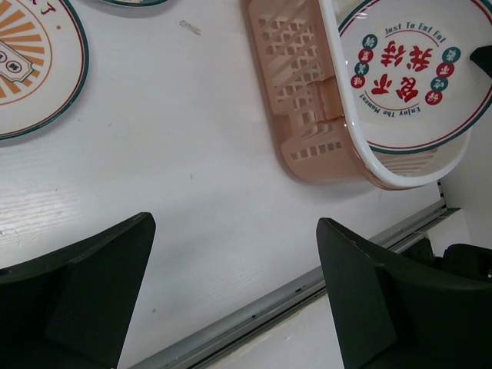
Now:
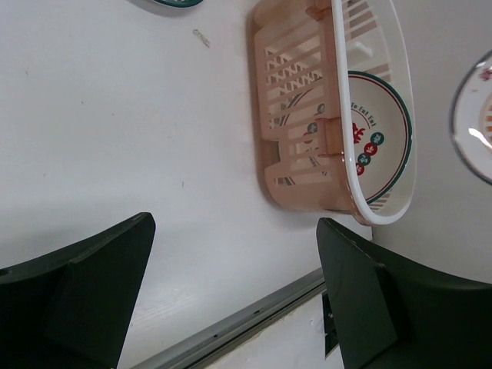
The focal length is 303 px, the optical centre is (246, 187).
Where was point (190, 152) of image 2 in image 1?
[195, 145]
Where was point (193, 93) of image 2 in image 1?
[189, 85]
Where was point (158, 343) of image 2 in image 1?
[189, 327]
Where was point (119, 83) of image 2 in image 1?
[111, 95]
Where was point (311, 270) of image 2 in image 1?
hidden
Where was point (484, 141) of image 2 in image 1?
out of view
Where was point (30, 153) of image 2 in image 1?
[41, 176]
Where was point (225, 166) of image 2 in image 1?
[237, 151]
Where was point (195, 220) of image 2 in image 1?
[211, 209]
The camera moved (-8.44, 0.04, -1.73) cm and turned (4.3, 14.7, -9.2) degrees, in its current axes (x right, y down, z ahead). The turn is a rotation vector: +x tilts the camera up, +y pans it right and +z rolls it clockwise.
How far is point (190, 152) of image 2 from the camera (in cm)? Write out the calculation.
Same point in image 1: (195, 145)
Lens distortion: small
Without the rotation = (195, 145) rotated by (-4.3, -14.7, 9.2) degrees = (117, 151)
Parallax in x = 117 − 190 = -73 px
Pixels from centre = 117 − 246 = -129 px
Depth = (focal length × move right − pixels from centre × move ahead) ÷ parallax = (303 × (-8.44) − (-129) × (-1.73)) ÷ (-73) = (-2557.32 − 223.17) ÷ (-73) = -2780.49 ÷ (-73) = 38.1 cm
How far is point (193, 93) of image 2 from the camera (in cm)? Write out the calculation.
Same point in image 1: (189, 85)
Lens distortion: small
Without the rotation = (189, 85) rotated by (-4.3, -14.7, 9.2) degrees = (122, 88)
Parallax in x = 122 − 193 = -71 px
Pixels from centre = 122 − 246 = -124 px
Depth = (focal length × move right − pixels from centre × move ahead) ÷ parallax = (303 × (-8.44) − (-124) × (-1.73)) ÷ (-71) = (-2557.32 − 214.52) ÷ (-71) = -2771.84 ÷ (-71) = 39.0 cm
